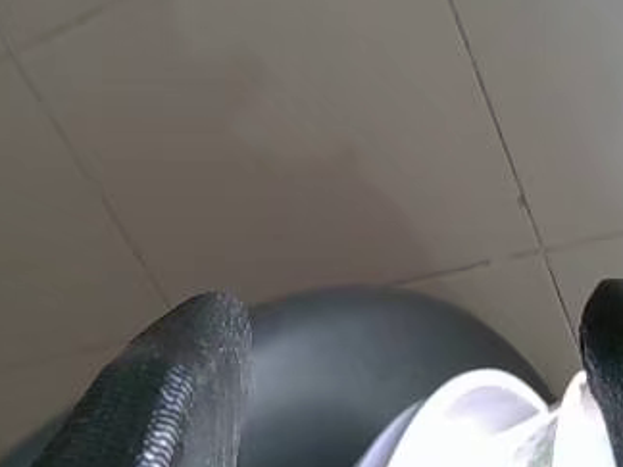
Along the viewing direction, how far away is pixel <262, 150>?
0.419 metres.
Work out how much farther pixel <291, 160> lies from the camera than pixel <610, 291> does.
0.320 metres.
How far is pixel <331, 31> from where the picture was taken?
0.370 metres.
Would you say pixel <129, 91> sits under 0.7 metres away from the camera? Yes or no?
Yes.
